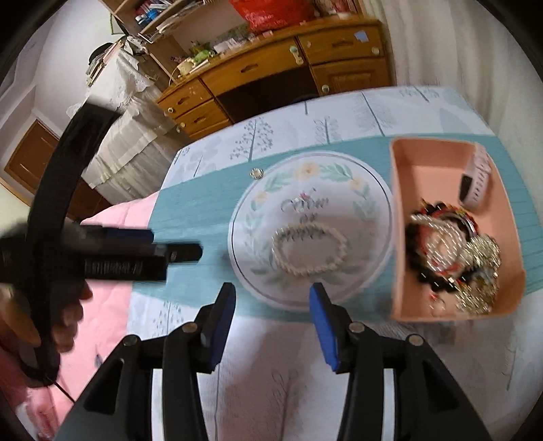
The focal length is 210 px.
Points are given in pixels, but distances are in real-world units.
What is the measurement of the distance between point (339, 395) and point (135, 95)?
152.4 centimetres

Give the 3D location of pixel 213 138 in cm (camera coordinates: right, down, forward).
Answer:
(-12.9, -20.9, 41.0)

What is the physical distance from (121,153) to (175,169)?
3.958ft

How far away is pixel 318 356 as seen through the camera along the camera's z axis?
166 mm

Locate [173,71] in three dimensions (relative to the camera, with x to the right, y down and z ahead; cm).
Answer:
(-62.8, -103.0, 90.5)

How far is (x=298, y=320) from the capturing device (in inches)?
7.45

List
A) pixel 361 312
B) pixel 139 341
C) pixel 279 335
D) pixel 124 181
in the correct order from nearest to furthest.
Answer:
1. pixel 139 341
2. pixel 361 312
3. pixel 279 335
4. pixel 124 181

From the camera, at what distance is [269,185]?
0.912ft

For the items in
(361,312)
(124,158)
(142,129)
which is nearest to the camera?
(361,312)

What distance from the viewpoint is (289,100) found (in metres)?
1.125

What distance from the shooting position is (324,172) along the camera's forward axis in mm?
249

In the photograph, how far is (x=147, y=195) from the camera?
156.8 centimetres

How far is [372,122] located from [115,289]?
873 millimetres

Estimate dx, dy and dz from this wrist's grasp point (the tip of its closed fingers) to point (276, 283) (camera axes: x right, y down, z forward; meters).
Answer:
(0.004, 0.015, 0.086)

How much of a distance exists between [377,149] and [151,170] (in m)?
1.539

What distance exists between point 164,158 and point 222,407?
138.7 centimetres

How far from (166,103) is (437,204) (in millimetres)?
1262

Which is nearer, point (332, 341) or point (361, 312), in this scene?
point (332, 341)

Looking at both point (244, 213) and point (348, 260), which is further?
point (244, 213)

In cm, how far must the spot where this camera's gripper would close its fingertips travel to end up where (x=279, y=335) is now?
8.9

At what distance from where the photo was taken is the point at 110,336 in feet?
1.642

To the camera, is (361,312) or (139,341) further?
(361,312)

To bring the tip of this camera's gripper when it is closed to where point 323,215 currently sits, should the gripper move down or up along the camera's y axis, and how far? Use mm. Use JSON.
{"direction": "up", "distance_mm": 56}

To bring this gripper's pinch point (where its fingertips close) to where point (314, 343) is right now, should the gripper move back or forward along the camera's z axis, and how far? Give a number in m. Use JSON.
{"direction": "forward", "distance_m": 0.044}

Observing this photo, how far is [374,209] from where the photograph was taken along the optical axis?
0.202 m

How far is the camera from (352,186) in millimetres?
224

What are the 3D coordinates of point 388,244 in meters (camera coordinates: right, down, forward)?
(0.114, 0.011, 0.181)
